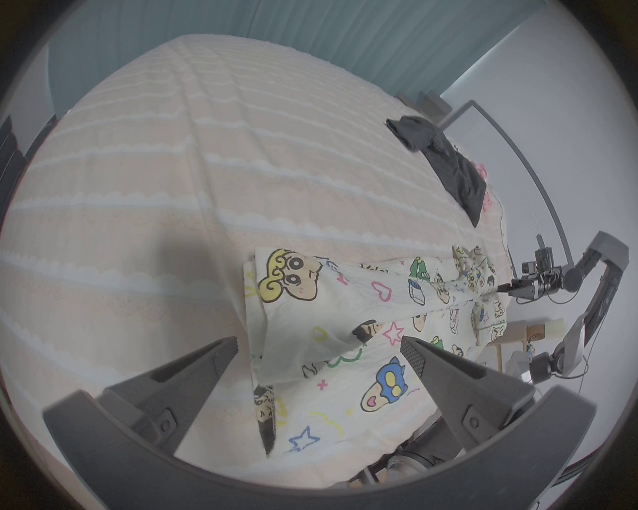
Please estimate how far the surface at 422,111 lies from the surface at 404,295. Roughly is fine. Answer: about 1916 mm
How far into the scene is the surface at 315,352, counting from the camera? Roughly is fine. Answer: about 103 mm
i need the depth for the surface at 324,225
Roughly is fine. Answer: about 193 mm
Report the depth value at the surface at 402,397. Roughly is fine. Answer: about 138 mm
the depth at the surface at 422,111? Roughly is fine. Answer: about 1150 mm
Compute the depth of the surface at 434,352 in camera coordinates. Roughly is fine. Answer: about 62 mm
